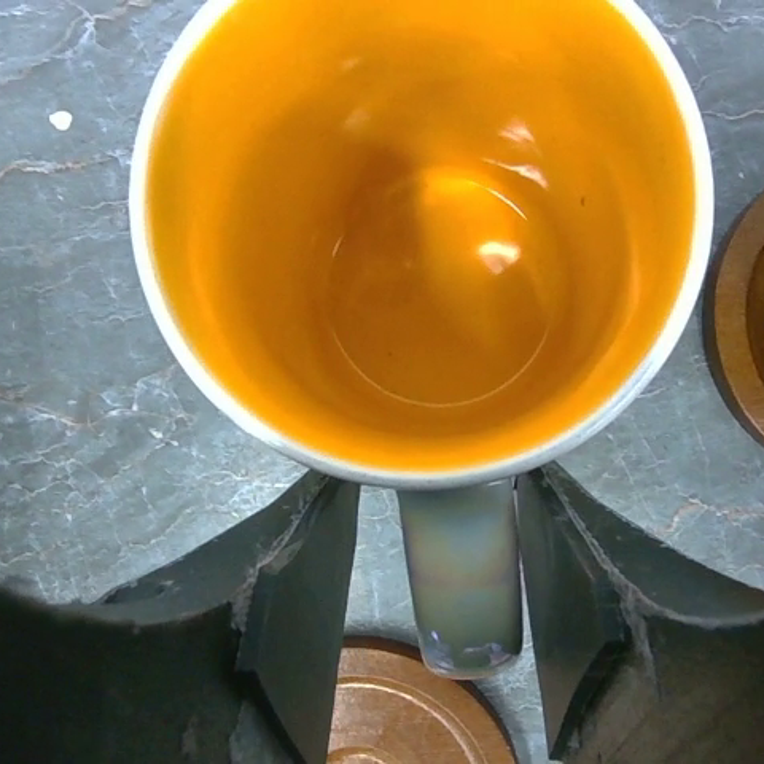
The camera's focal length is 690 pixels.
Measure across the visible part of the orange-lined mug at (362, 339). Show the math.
Real span ≈ 7.3 cm
Edges: (166, 339), (675, 339)
Span in the image = 675 − 166 = 509 px
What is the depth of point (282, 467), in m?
0.231
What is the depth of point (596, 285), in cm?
12.7
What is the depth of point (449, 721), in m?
0.218
